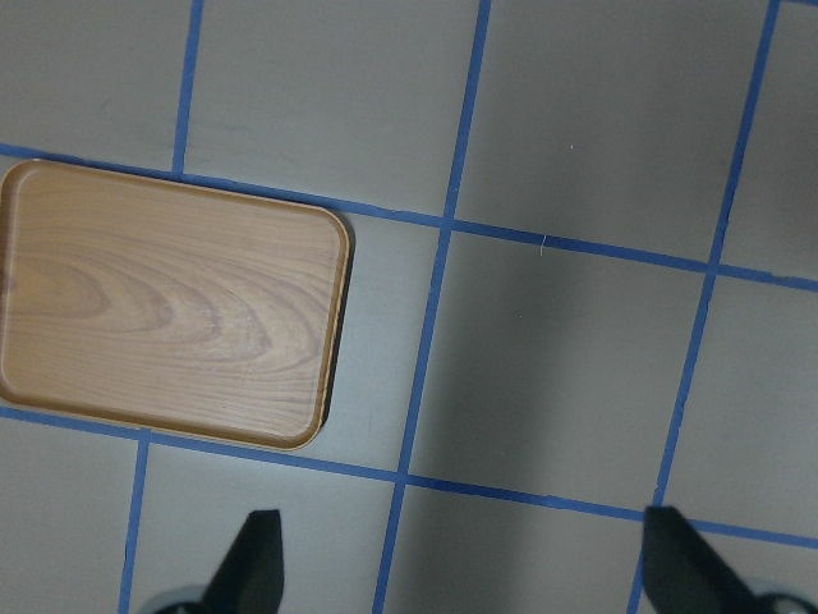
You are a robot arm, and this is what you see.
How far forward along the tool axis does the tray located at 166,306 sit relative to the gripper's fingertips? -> Approximately 37.7 centimetres
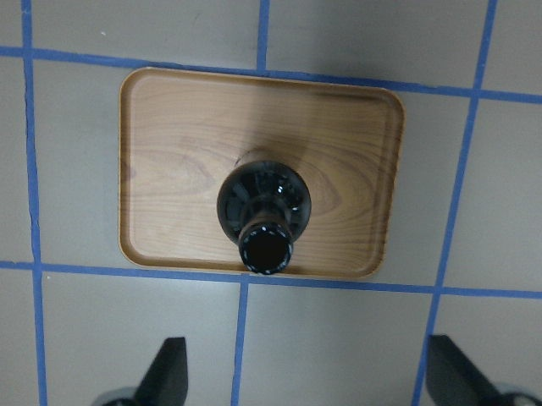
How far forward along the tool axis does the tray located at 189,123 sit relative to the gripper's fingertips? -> Approximately 28.2 centimetres
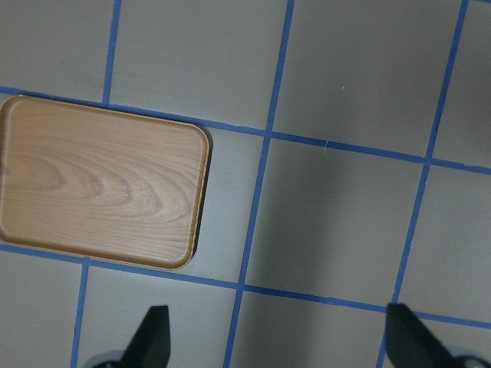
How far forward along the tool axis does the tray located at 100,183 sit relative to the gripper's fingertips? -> Approximately 37.5 centimetres
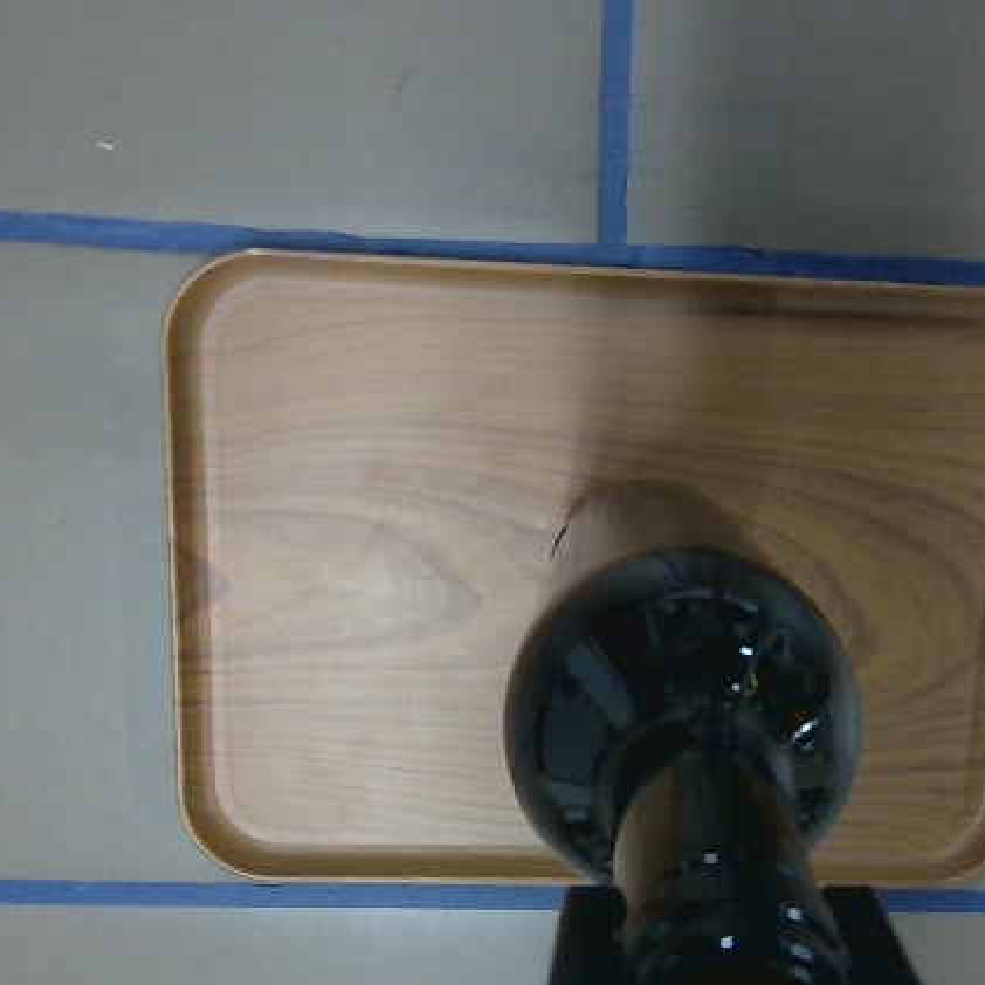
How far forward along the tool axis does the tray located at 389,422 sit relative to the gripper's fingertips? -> Approximately 22.2 centimetres
